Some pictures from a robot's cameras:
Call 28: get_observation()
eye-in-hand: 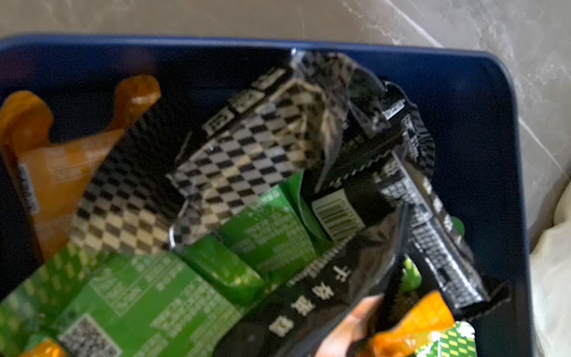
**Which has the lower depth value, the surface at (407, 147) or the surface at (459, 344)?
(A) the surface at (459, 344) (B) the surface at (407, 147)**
(B)

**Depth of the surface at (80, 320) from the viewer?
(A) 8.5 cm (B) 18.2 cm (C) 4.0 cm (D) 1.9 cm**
(A)

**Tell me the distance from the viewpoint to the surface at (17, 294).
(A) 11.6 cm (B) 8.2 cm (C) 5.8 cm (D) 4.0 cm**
(B)

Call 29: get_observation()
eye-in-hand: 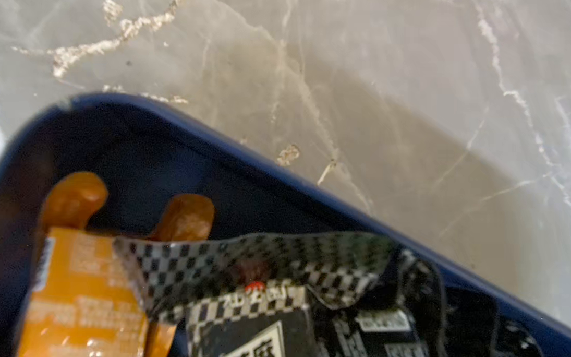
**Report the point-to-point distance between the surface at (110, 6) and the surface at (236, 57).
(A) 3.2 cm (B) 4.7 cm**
(B)

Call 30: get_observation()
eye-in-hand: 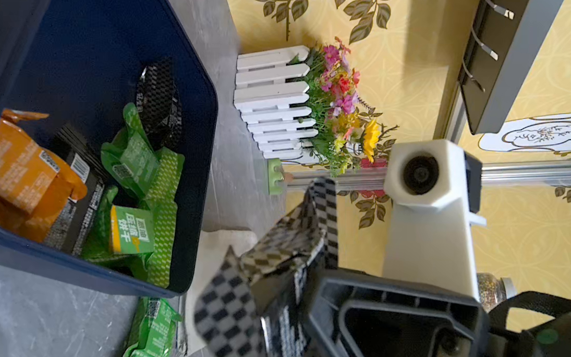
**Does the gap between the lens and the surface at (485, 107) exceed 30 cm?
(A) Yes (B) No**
(A)

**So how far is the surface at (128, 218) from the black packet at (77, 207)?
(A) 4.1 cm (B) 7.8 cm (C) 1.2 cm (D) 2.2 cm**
(A)

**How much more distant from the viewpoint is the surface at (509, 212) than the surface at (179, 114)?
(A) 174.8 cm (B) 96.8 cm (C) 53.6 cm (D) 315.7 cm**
(C)

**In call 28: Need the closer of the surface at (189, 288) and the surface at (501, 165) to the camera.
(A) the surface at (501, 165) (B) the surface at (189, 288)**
(B)

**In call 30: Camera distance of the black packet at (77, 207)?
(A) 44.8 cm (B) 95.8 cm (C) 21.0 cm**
(C)

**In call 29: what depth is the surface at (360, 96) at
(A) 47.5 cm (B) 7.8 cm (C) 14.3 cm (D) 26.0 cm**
(C)

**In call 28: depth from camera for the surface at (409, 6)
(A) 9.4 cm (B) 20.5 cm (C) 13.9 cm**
(B)

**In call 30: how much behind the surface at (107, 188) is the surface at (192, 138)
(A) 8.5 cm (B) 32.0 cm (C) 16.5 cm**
(A)

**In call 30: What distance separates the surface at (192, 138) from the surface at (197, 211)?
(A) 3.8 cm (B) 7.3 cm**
(B)

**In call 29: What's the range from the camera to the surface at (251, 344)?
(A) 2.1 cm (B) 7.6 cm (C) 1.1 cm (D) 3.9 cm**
(B)

